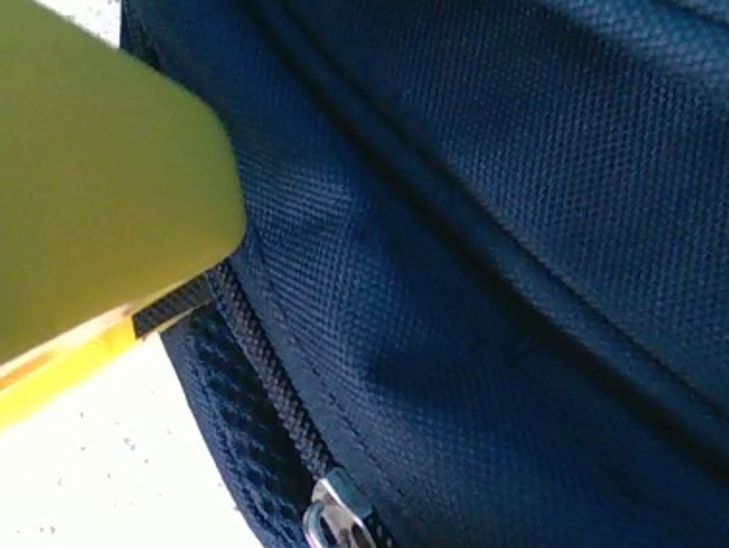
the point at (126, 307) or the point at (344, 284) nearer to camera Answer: I'd say the point at (126, 307).
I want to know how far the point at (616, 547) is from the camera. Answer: Somewhere near 0.076 metres.
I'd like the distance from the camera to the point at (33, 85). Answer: Looks like 0.058 metres.
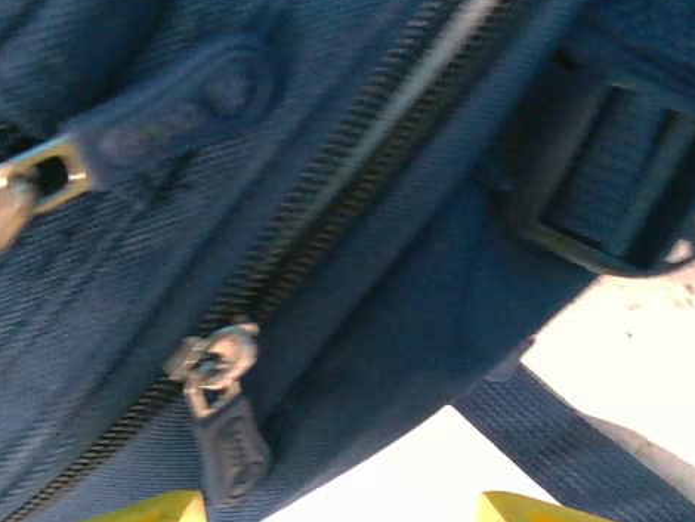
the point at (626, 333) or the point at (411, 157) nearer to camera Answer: I'd say the point at (411, 157).
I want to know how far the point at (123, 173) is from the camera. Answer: Somewhere near 0.076 metres.
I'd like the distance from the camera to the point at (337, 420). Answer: Looks like 0.113 metres.
